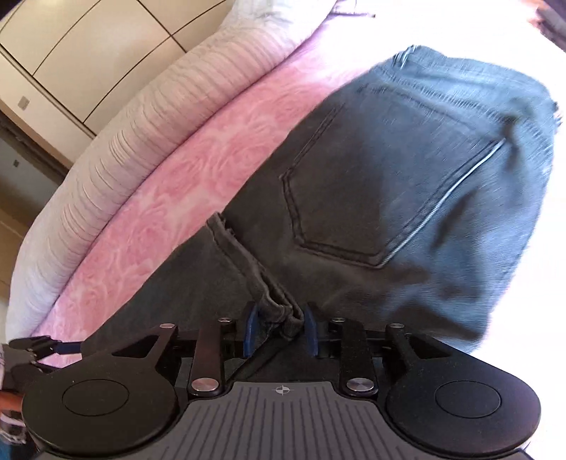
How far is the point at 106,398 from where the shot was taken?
0.043 m

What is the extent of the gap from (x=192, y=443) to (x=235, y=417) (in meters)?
0.011

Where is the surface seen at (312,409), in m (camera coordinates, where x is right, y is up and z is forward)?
(0.007, -0.035, 0.048)

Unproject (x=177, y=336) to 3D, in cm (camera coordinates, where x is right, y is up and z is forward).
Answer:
(-3.5, -3.1, 8.1)

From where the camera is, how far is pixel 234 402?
4.9 centimetres

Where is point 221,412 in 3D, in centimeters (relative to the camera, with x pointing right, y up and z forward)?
(-1.2, -3.4, 4.6)

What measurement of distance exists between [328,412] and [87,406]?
0.054m

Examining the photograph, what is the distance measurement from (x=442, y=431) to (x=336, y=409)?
0.025 metres

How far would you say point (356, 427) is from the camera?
0.043 metres

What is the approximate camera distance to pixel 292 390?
55 millimetres

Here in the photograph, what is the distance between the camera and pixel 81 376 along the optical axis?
0.047 meters

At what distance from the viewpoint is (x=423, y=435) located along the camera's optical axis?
3.7 cm

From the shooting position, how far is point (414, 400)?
0.046m

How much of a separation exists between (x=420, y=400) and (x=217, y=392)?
0.047 m

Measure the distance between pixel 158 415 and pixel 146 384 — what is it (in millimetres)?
11

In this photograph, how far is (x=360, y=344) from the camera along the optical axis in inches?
2.97

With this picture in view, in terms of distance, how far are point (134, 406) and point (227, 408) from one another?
0.021 metres

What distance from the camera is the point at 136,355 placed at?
0.067 metres
